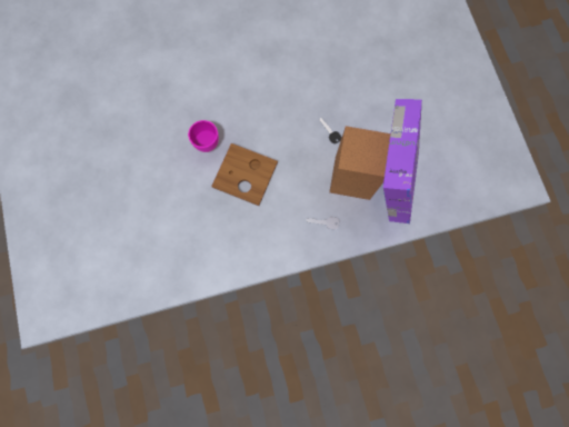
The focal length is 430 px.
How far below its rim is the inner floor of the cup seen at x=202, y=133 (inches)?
1.1 inches
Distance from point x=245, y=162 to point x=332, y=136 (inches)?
5.9 inches
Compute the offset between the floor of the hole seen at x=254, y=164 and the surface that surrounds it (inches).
0.3 inches
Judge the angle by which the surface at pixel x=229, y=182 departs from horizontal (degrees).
0 degrees
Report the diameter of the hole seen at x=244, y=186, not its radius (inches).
0.8 inches
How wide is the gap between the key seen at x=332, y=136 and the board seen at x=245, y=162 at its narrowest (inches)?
3.7 inches
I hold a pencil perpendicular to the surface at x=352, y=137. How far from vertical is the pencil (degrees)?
0 degrees
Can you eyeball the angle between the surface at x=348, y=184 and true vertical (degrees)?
0 degrees
